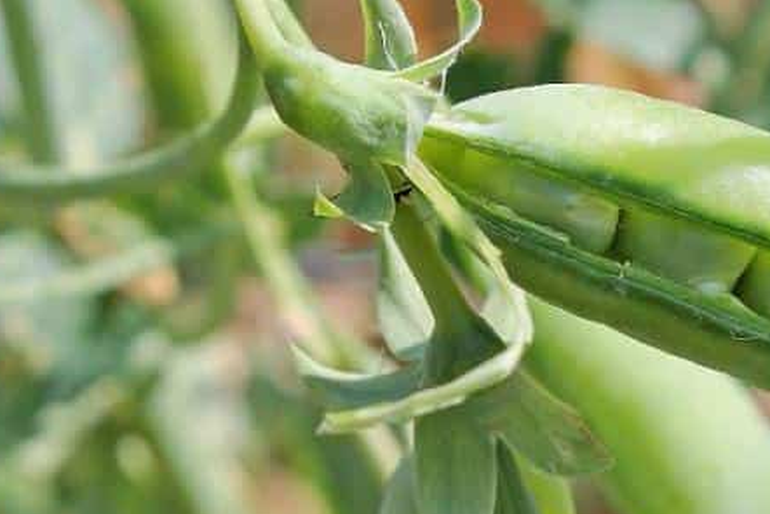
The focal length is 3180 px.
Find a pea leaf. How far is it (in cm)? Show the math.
Position in the image: (542, 427)
Endpoints: (486, 392), (603, 469)
Span in the image = √((603 − 486)² + (469 − 392)²) = 140 px
True span ≈ 1.1 cm
Depth = focal length × true span / span in the image = 3180 × 1.1 / 140 = 25.0 cm
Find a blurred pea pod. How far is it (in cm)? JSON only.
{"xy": [708, 476], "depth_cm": 30.4}
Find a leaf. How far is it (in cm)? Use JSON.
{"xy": [453, 478], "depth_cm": 24.4}
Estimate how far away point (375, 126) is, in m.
0.225
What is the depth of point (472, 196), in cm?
23.9
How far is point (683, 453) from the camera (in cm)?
30.0
